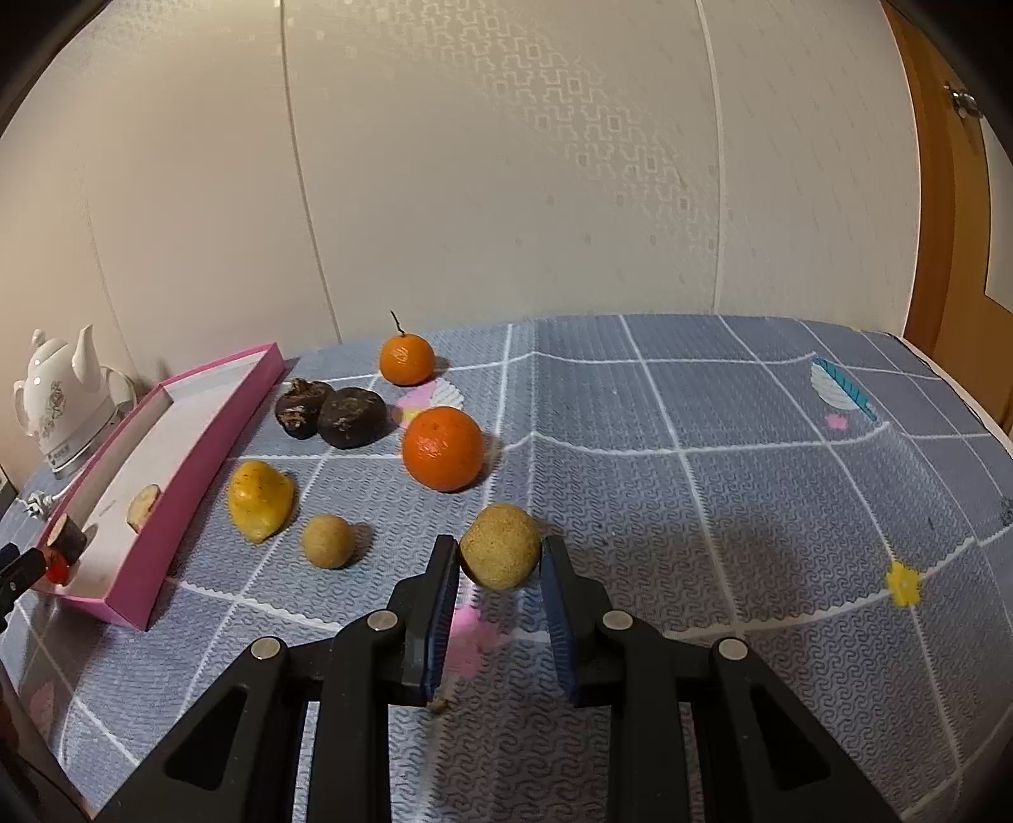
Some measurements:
Question: A list of the two items meant to run from right to left was accidentally written left to right. Which item heads that mistaken list, the yellow fruit seen at column 261, row 496 or the small tan round fruit seen at column 501, row 541?
Answer: the yellow fruit

Question: Placing cropped thumbnails of the yellow fruit seen at column 261, row 496 and the small tan round fruit seen at column 501, row 541 side by side in their original left-to-right order, which would be at the right end, the yellow fruit seen at column 261, row 496 or the small tan round fruit seen at column 501, row 541?
Answer: the small tan round fruit

Question: If the camera may only move in a straight line, which of the yellow fruit seen at column 261, row 496 or the small tan round fruit seen at column 501, row 541 is the longer trip to bump?
Answer: the yellow fruit

